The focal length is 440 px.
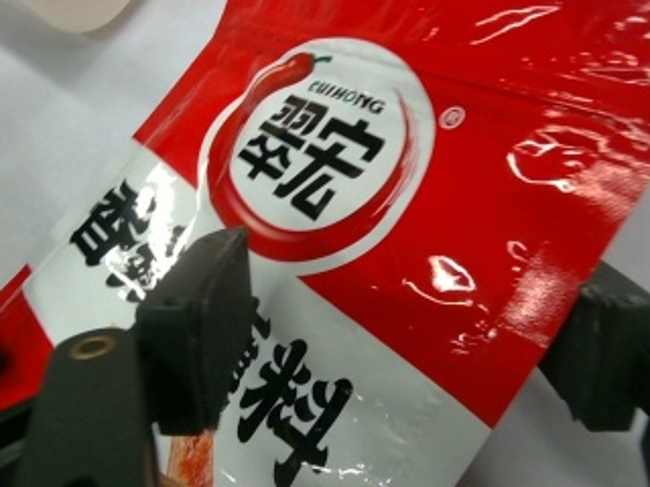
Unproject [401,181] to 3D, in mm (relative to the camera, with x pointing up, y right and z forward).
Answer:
(12, 15, 87)

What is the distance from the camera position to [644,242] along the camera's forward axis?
0.336 ft

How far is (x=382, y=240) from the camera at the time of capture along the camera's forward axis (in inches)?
3.32

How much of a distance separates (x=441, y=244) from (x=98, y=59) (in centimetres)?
18.1

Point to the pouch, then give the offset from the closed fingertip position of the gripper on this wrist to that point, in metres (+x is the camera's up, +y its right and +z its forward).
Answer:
(492, 153), offset (0.023, 0.015, -0.032)

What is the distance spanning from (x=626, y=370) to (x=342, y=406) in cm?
4.6

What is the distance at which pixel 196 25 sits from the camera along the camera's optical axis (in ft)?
0.594

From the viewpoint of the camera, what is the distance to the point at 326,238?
0.296 ft

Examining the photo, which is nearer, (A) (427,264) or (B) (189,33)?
(A) (427,264)

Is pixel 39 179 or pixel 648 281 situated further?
pixel 39 179

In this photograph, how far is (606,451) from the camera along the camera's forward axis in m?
0.090

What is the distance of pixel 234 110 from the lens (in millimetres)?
128

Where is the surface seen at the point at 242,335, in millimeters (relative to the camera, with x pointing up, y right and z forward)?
(-18, -15, 85)

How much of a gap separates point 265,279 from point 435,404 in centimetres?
4.3

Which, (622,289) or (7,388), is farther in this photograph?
(7,388)

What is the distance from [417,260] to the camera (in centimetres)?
8.0

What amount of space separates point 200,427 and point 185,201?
0.221 feet

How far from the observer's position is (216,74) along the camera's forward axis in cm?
15.1
